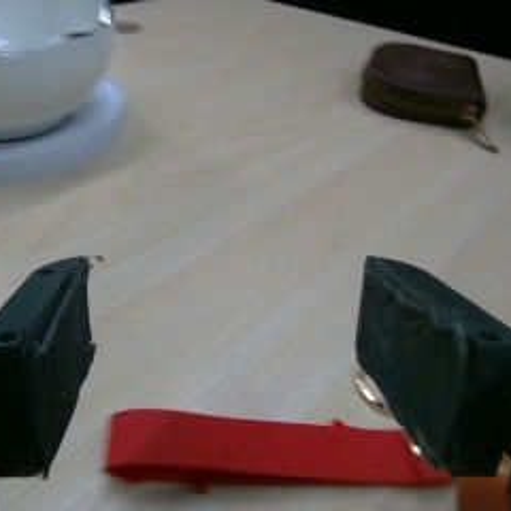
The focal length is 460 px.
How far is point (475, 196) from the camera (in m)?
0.27
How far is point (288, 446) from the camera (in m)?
0.14
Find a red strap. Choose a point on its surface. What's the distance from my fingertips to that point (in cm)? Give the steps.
Where the fingertips would meet: at (226, 286), depth ≈ 11.4 cm
Red strap: at (169, 446), depth ≈ 12.9 cm
Ahead = object depth - fingertip depth = 12.9 - 11.4 = 1.5 cm
Right of the fingertips ≈ -1.5 cm
Down from the fingertips ≈ 4.6 cm
Straight-line distance = sqrt(ahead^2 + right^2 + down^2) = sqrt(1.5^2 + (-1.5)^2 + 4.6^2) = 5.1 cm
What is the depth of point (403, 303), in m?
0.08
